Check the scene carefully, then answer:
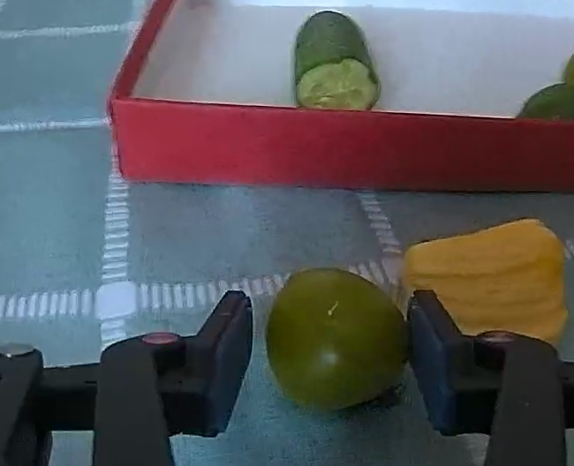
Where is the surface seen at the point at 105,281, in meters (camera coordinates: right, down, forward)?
(-0.055, 0.016, 0.197)

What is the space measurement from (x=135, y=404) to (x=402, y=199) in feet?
0.546

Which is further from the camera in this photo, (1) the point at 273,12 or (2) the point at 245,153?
(1) the point at 273,12

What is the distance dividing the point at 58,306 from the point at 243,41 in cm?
18.8

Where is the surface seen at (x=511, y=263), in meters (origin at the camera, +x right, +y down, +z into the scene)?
(0.059, 0.009, 0.169)

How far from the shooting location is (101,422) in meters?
0.079

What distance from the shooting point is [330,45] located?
251 millimetres

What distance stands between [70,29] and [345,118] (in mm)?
203

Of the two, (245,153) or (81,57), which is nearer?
(245,153)

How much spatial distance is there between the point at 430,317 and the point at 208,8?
11.23 inches

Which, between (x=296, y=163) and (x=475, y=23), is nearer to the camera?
(x=296, y=163)

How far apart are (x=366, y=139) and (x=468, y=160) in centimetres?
3.8

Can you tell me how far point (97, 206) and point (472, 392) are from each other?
0.528ft

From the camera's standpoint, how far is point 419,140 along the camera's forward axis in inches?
8.61

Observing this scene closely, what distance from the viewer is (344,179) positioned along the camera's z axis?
0.757 feet

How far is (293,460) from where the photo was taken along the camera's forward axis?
0.153 m

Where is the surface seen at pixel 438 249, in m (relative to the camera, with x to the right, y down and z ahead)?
(0.041, 0.005, 0.175)

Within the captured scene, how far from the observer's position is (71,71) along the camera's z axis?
30.2 centimetres

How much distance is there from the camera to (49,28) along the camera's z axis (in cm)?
34.1

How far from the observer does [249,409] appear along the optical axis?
0.541ft

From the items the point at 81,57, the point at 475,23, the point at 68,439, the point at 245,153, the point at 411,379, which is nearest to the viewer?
the point at 68,439

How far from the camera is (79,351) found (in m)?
0.176

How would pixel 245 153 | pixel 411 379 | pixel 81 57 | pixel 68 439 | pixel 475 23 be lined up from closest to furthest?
pixel 68 439
pixel 411 379
pixel 245 153
pixel 81 57
pixel 475 23
